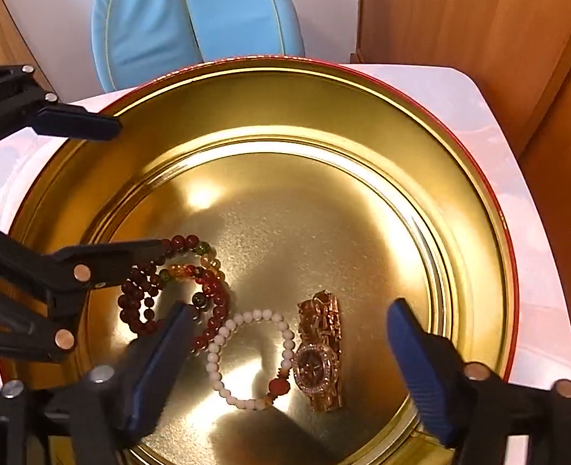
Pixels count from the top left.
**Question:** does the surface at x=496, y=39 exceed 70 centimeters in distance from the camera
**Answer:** no

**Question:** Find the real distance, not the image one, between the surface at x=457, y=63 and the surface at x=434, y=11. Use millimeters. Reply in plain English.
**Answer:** The segment joining the surface at x=457, y=63 and the surface at x=434, y=11 has a length of 105 millimeters.

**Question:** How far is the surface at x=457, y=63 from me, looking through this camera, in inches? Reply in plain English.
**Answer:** The surface at x=457, y=63 is at a depth of 14.4 inches.

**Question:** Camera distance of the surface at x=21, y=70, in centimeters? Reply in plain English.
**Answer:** The depth of the surface at x=21, y=70 is 12.6 centimeters.

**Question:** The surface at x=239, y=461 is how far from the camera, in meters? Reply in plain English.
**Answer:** The camera sees the surface at x=239, y=461 at a depth of 0.159 meters.

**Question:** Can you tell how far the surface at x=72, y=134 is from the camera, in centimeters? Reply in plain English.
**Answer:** The surface at x=72, y=134 sits 15.4 centimeters from the camera.

